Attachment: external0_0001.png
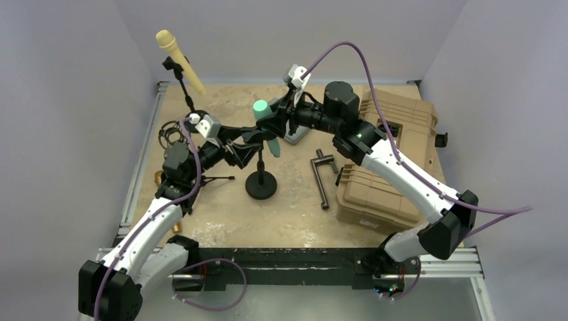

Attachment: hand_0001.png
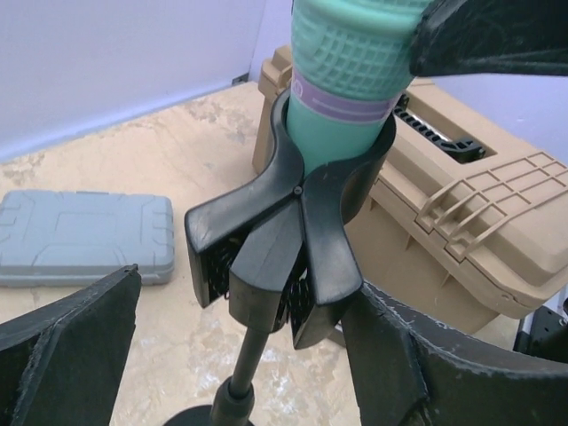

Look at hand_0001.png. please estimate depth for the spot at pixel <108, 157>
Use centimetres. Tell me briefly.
58.8 centimetres from the camera.
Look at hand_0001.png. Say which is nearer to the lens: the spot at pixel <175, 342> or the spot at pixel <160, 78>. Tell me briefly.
The closer one is the spot at pixel <175, 342>.
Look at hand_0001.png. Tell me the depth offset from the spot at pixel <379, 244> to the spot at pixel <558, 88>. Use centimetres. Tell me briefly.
It's 17.1 centimetres farther away.
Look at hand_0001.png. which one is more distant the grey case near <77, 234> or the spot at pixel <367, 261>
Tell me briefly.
The spot at pixel <367, 261>.
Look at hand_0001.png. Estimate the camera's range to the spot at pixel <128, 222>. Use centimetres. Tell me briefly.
That's 44.4 centimetres.
